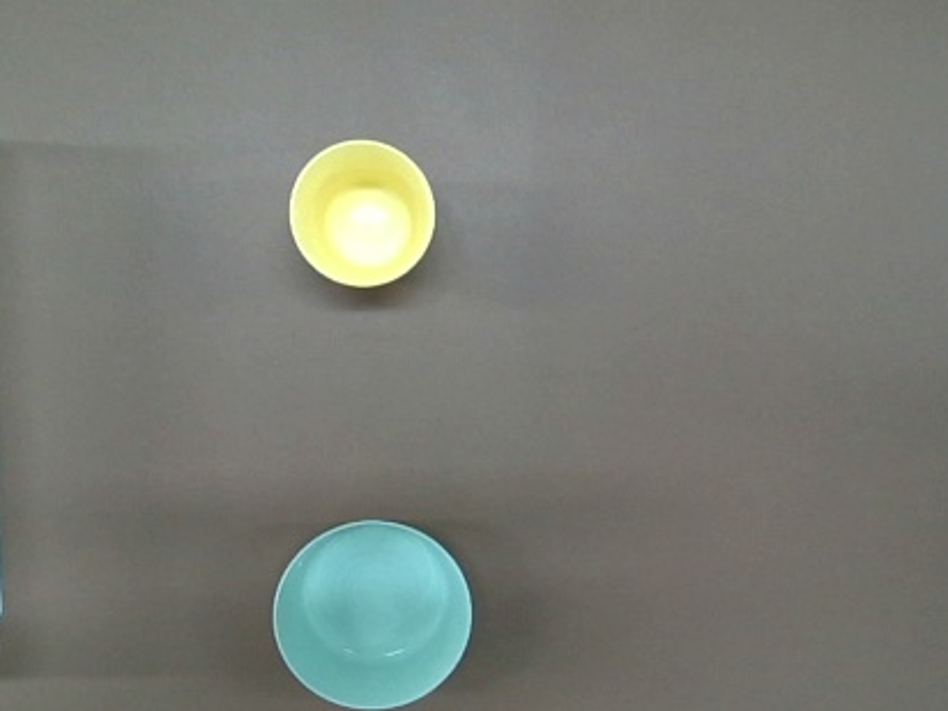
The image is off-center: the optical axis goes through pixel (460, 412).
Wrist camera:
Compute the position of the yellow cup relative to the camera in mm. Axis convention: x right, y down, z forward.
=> (-59, -132, 546)
